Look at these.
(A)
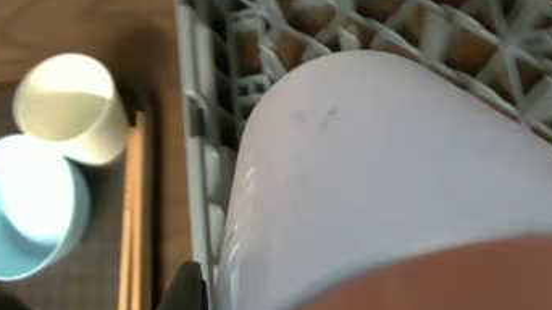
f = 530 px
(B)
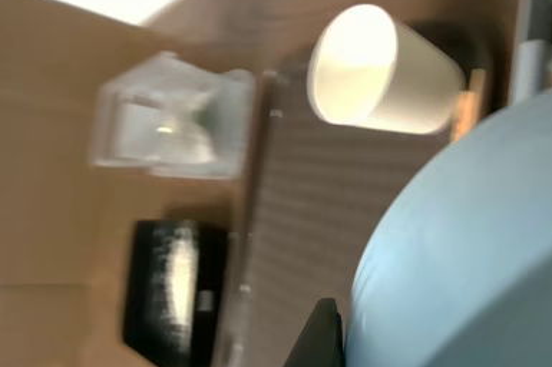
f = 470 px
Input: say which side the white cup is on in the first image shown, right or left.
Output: Left.
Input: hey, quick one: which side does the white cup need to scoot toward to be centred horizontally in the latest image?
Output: Left.
